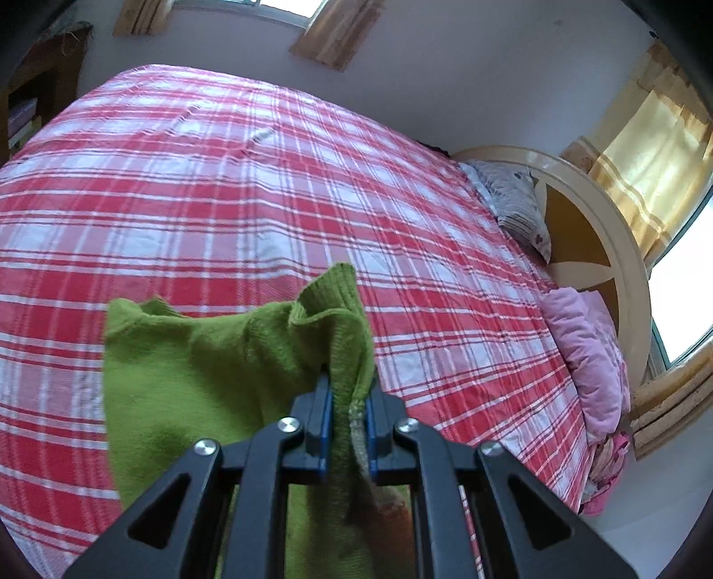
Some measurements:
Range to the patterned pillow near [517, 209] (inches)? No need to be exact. 38
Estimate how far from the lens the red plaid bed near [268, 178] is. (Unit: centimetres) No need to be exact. 39
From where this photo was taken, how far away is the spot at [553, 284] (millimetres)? 994
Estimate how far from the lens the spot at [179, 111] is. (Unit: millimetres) 402
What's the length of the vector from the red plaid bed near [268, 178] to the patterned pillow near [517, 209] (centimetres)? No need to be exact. 104
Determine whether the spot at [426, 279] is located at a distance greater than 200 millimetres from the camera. Yes.
